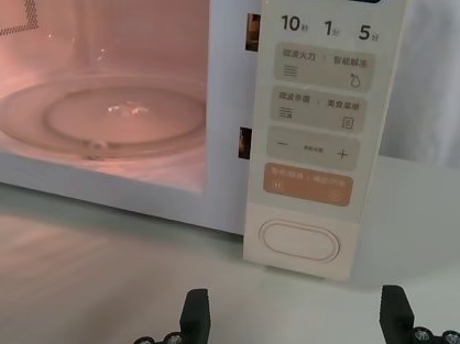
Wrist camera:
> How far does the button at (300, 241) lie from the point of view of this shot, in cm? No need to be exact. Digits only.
31
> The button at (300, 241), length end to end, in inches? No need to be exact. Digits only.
2
